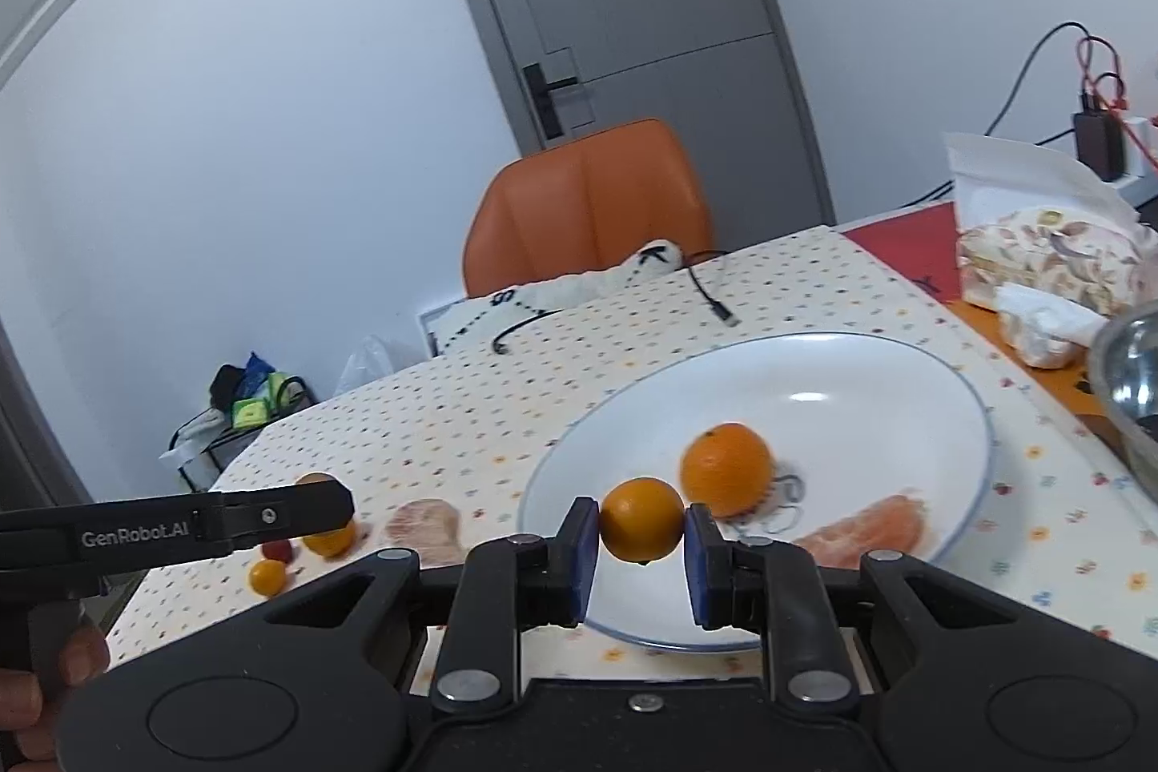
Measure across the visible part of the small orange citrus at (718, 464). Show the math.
Real size ≈ 4.0 cm
Edge pixels: (690, 445), (765, 495)
Size in pixels = √((765 − 690)² + (495 − 445)²) = 90 px
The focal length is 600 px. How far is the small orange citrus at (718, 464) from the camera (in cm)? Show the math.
Distance from the camera = focal length × real size / size in pixels = 600 × 4.0 / 90 = 26.7 cm
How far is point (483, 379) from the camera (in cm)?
54.2
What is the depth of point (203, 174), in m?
1.548
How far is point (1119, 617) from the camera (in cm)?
14.7
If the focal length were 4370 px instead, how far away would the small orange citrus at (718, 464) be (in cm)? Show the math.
Distance from the camera = focal length × real size / size in pixels = 4370 × 4.0 / 90 = 194.2 cm
